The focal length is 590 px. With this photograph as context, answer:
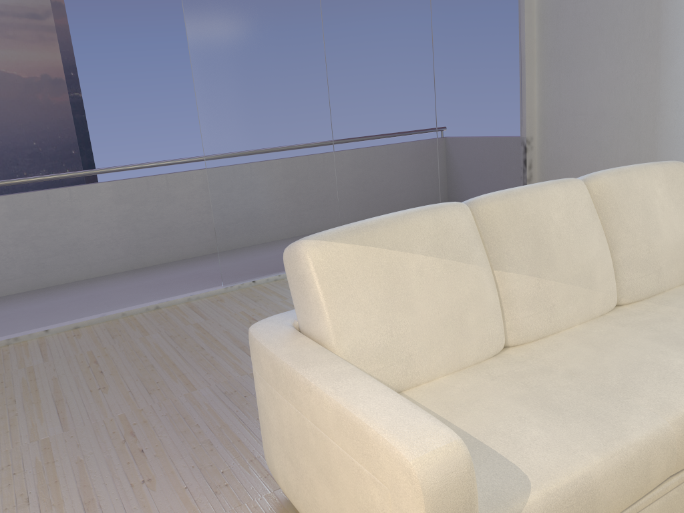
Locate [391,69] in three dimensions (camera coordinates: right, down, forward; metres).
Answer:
(0.38, -1.44, 4.58)

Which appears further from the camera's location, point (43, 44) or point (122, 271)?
point (43, 44)

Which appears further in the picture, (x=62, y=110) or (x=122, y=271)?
(x=62, y=110)

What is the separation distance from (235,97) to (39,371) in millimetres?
2085

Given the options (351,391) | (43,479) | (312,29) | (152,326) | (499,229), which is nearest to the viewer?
(351,391)

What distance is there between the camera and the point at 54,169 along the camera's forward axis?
950cm

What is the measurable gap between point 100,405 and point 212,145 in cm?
195

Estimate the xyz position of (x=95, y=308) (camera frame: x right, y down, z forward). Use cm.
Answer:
(-163, 35, 392)

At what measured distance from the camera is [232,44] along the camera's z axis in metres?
3.92

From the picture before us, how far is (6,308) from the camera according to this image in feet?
13.5

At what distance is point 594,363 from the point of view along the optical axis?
1.75 m

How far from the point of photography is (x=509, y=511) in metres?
1.20

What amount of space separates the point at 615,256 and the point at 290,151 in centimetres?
260

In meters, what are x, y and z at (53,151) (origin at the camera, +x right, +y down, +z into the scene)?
(-4.62, -1.67, 9.47)

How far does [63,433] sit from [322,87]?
2896 millimetres

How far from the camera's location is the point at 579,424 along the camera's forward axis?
1.45 metres

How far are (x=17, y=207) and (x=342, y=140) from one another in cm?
247

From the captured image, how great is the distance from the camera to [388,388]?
1318 millimetres

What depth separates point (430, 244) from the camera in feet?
5.87

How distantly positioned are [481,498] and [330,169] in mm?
3441

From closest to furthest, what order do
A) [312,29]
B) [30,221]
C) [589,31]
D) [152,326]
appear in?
1. [152,326]
2. [312,29]
3. [30,221]
4. [589,31]

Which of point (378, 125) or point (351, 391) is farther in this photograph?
point (378, 125)

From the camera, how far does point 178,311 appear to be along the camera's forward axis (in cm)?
383
